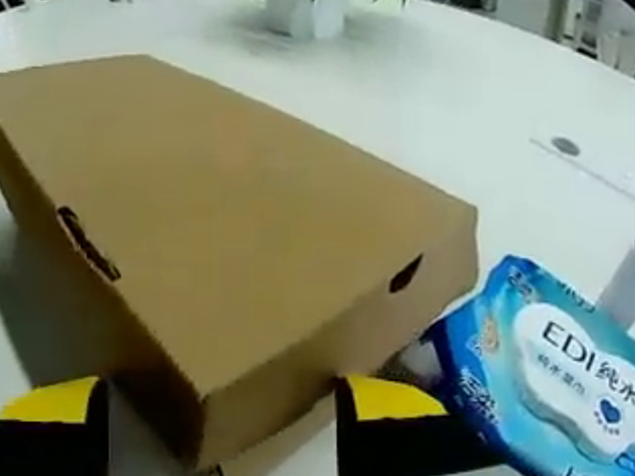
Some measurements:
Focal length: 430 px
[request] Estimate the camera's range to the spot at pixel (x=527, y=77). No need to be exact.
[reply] 60 centimeters.
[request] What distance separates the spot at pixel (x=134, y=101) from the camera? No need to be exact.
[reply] 21 centimeters.
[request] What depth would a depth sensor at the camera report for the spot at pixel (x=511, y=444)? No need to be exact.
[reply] 15 centimeters.
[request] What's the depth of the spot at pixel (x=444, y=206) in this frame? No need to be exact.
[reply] 17 centimeters.
